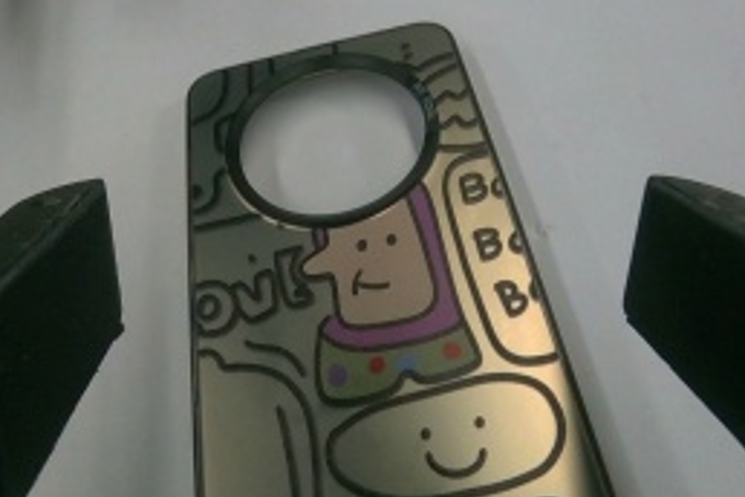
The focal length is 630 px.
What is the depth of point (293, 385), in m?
0.132
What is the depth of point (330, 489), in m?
0.121
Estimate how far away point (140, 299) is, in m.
0.160
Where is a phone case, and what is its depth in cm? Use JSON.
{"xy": [399, 455], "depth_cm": 12.2}
